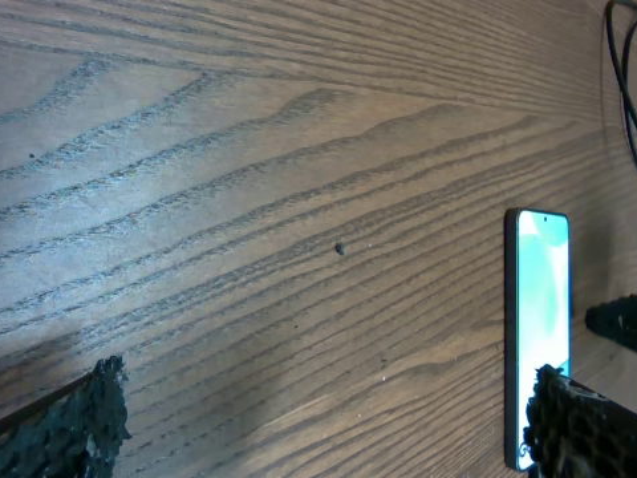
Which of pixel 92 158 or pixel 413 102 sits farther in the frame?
pixel 413 102

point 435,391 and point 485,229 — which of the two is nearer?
point 435,391

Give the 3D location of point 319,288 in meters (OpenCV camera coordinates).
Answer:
(0.000, 0.019, 0.167)

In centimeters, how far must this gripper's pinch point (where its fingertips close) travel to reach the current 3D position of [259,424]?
6.5

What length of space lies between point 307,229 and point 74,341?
0.273ft

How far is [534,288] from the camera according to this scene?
0.261 metres

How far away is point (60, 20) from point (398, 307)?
159mm

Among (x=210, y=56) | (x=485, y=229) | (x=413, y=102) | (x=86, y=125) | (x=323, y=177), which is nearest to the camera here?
(x=86, y=125)

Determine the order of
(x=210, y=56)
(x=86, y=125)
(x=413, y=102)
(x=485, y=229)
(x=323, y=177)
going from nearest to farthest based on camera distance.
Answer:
(x=86, y=125)
(x=210, y=56)
(x=323, y=177)
(x=413, y=102)
(x=485, y=229)

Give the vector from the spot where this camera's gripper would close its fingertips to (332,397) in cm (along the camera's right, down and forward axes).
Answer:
(0.3, 2.8, 7.4)

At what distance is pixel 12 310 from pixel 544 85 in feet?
1.074

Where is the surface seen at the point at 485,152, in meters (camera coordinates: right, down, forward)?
(0.096, -0.050, 0.245)

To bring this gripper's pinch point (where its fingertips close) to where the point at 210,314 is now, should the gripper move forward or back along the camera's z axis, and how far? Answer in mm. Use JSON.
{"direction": "forward", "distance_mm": 44}

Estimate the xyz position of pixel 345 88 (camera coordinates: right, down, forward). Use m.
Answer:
(0.011, -0.062, 0.178)

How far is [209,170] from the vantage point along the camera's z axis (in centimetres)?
14.0

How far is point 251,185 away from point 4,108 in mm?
70

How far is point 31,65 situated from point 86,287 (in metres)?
0.058

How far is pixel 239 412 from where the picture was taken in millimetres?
144

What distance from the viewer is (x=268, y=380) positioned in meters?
0.152

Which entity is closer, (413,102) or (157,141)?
(157,141)

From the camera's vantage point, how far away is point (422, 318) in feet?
0.675

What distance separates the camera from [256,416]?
14.8 centimetres

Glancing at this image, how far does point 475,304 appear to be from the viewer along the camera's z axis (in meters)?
0.236

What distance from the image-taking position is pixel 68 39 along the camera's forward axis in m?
0.116

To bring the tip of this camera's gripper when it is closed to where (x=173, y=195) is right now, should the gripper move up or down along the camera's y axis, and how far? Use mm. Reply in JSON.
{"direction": "up", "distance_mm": 47}

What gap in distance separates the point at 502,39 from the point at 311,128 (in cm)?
17.1

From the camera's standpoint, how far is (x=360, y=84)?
0.184 m
